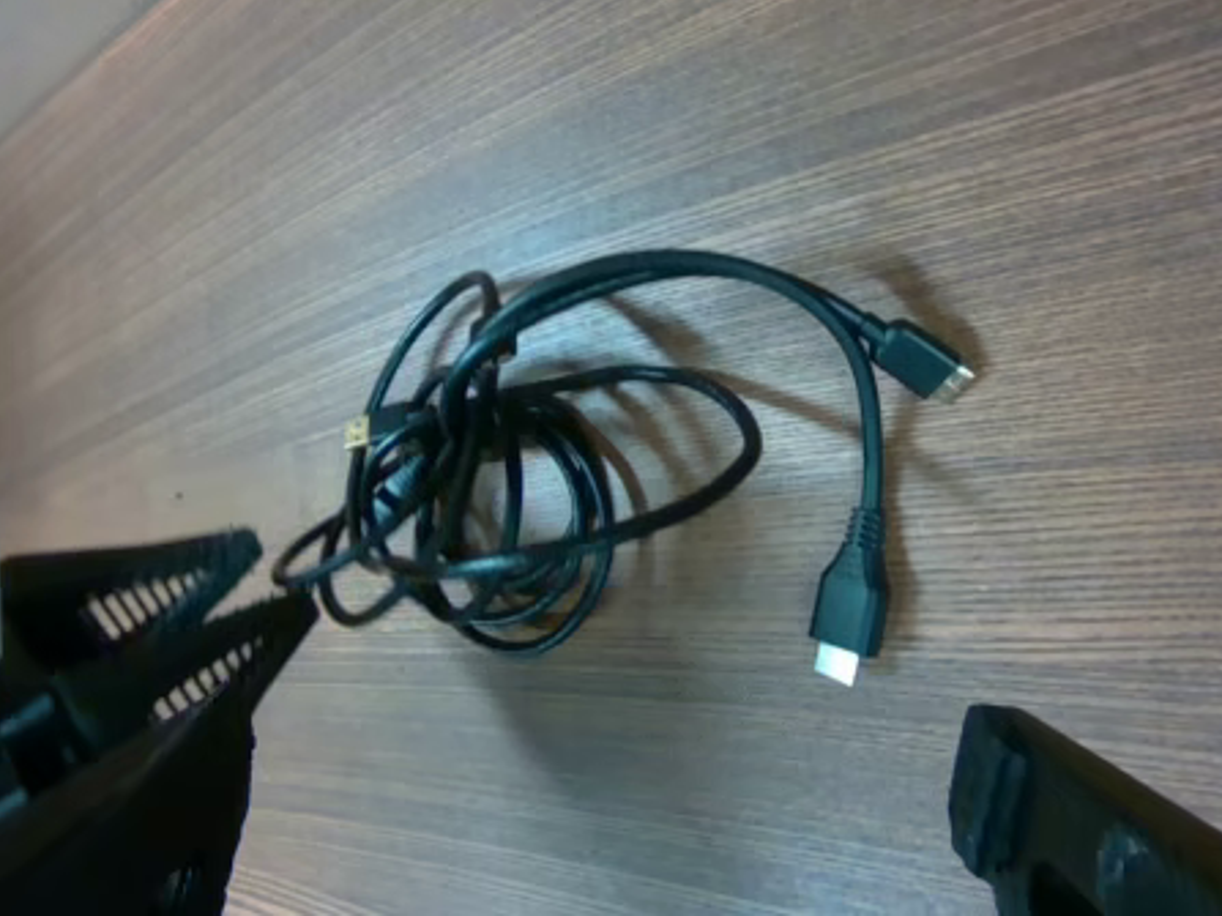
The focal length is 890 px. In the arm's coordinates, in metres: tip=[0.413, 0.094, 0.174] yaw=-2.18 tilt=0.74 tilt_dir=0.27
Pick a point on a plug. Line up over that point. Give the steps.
Plug: at (851, 605)
Going straight down, the gripper lands at: (997, 557)
Error right in the image ≈ -0.037 m
Error up in the image ≈ -0.016 m
Image right, in the arm's axes = (cos(yaw), sin(yaw)) = (cos(-2.18), sin(-2.18)) = (-0.572, -0.820)
Image up, in the arm's axes = (-sin(yaw), cos(yaw)) = (0.820, -0.572)
Move = error right · image right + error up · image up = -0.037 · (-0.572, -0.820) + (-0.016) · (0.820, -0.572) = (0.008, 0.039) m
New position = tip + move = (0.413, 0.094) + (0.008, 0.039) = (0.421, 0.133) m
Distance to move = √(0.008² + 0.039²) = 0.040 m
Lined up before moving (within 0.02 m)? 0.040 ≥ 0.02, so no
